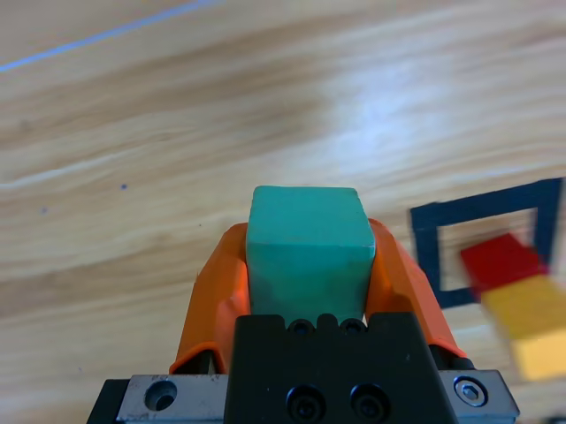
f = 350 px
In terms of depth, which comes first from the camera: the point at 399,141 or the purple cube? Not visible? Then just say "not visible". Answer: not visible
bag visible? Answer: No
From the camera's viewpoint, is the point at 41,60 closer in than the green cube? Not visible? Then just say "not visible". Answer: No
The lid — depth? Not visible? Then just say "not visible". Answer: not visible
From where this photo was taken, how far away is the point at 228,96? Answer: About 208mm from the camera.
